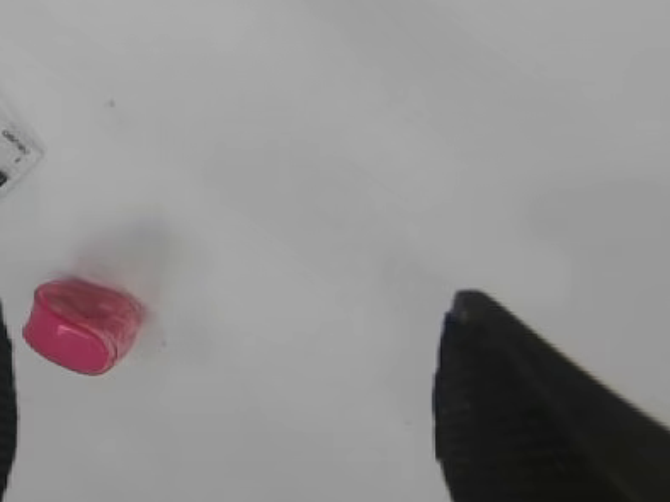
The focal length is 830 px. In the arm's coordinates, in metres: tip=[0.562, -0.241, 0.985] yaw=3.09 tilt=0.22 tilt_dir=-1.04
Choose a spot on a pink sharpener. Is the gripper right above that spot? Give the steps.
Pink sharpener: pixel (82, 324)
Spot straight below the gripper: (272, 85)
Gap right in the picture ≈ -0.064 m
Gap up in the picture ≈ -0.080 m
Picture right, in the arm's axes = (cos(yaw), sin(yaw)) = (cos(3.09), sin(3.09)) = (-0.999, 0.052)
Picture up, in the arm's axes = (-sin(yaw), cos(yaw)) = (-0.052, -0.999)
Move = gap right × picture right + gap up × picture up = -0.064 × (-0.999, 0.052) + (-0.080) × (-0.052, -0.999) = (0.068, 0.077) m
New position = tip + move = (0.562, -0.241) + (0.068, 0.077) = (0.630, -0.164) m
Length of the move = √(0.068² + 0.077²) = 0.103 m
Lined up (within 0.02 m)? 0.103 ≥ 0.02, so no
